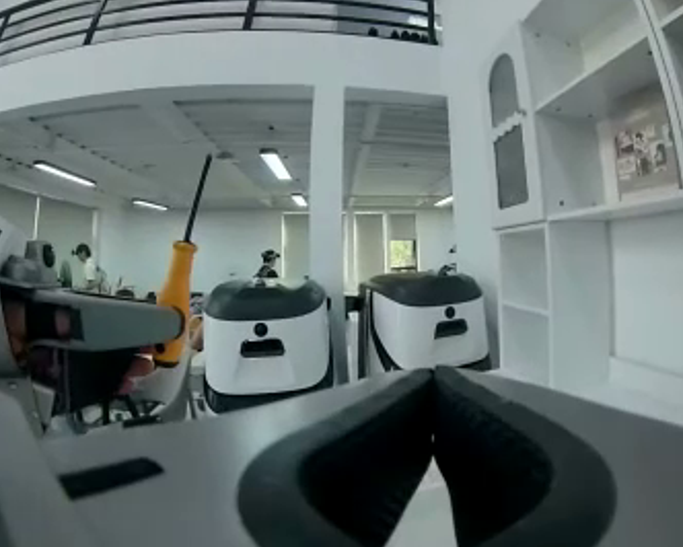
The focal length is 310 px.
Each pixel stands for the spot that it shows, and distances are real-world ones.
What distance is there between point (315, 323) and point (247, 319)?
0.865 feet

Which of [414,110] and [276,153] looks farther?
[276,153]

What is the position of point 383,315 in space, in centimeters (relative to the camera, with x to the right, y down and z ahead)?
(18.3, 19.1, 140.7)

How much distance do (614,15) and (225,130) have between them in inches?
130.77

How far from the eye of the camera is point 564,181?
65.4 centimetres

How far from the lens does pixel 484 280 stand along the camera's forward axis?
4.977 feet

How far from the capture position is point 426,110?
7.741ft

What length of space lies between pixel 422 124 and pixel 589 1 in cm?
233.0

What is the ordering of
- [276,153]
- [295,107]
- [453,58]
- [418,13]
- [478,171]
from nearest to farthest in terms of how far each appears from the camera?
[478,171], [453,58], [418,13], [295,107], [276,153]

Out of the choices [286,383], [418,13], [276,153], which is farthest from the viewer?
[276,153]

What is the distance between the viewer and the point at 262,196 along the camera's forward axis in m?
5.256

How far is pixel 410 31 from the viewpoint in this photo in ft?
6.579

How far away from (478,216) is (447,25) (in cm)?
152.6

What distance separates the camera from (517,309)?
93.4 cm

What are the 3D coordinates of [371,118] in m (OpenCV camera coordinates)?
(0.208, -1.340, 2.499)

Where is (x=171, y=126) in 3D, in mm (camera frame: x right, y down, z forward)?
(-1698, -1318, 2775)

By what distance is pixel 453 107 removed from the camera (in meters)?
1.771

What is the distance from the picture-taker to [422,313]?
1.279 m

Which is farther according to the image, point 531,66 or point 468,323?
point 468,323

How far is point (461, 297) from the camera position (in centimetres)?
130.1

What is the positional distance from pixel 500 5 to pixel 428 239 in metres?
4.543

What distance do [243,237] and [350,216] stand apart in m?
2.017

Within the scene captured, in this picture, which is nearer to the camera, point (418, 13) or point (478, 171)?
point (478, 171)
